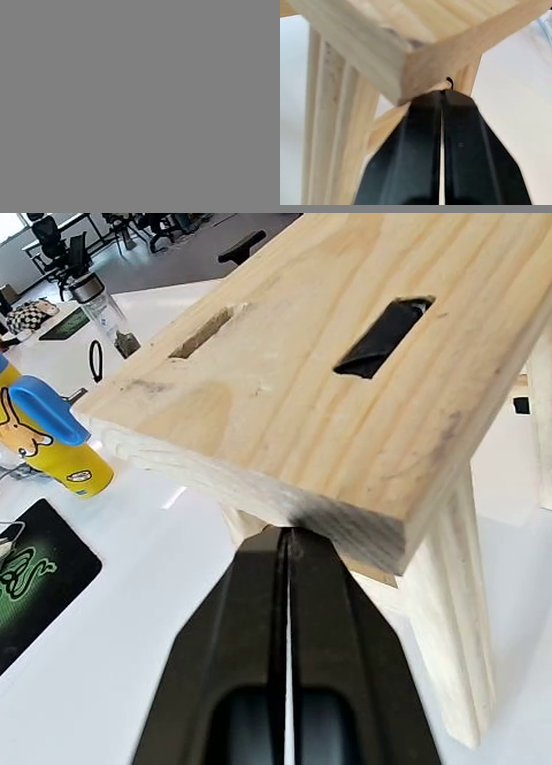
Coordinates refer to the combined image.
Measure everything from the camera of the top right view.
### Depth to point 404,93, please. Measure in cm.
Estimated at 7.4 cm.

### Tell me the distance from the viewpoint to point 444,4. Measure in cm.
I'd estimate 8.0 cm.

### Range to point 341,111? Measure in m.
It's 0.110 m away.

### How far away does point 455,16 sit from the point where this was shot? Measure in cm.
7.8 cm or so.

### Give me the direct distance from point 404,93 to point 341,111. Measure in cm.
Just about 4.7 cm.

